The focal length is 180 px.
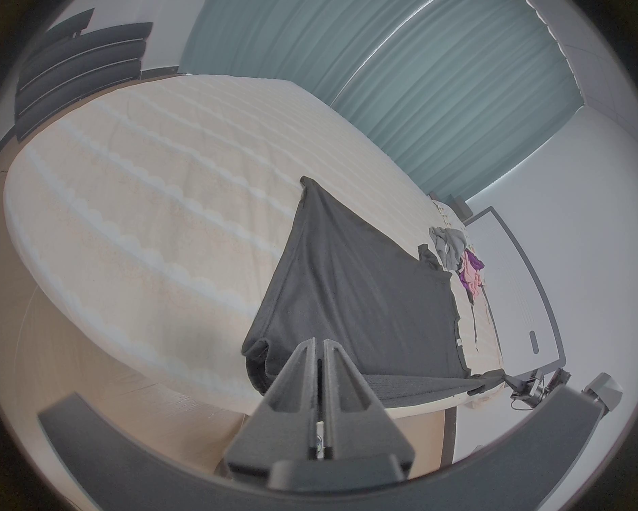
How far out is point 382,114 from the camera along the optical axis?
1213 mm

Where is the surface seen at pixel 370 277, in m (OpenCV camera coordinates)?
(0.087, 0.037, 0.291)

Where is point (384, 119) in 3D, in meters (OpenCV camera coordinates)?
(0.568, -1.186, 1.241)

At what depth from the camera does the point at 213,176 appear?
20.6 cm

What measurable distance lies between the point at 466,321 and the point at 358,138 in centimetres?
102.7

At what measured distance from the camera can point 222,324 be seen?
0.141 m

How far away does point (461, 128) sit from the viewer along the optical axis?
1.083 metres

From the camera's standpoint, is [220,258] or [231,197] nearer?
[220,258]

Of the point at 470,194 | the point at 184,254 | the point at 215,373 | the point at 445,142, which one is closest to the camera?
the point at 215,373

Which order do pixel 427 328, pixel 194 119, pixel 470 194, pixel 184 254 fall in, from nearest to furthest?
pixel 184 254, pixel 194 119, pixel 427 328, pixel 470 194

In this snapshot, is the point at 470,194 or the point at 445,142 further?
the point at 470,194

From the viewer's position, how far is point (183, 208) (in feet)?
0.537

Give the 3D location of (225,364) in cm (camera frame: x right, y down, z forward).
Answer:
(-8.0, 9.3, 12.6)

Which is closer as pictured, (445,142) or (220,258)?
(220,258)

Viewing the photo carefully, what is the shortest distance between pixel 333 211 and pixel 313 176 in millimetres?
102

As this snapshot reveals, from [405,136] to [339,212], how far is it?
1.592 metres

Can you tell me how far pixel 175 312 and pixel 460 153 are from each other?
2.165 meters

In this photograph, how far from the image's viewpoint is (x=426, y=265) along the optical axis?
18.80 inches

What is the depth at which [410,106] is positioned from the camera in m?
1.096

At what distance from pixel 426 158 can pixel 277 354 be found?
6.463ft

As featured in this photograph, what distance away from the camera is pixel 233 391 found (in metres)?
0.118

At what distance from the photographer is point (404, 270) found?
376 millimetres

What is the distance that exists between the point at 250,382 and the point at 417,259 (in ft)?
1.662
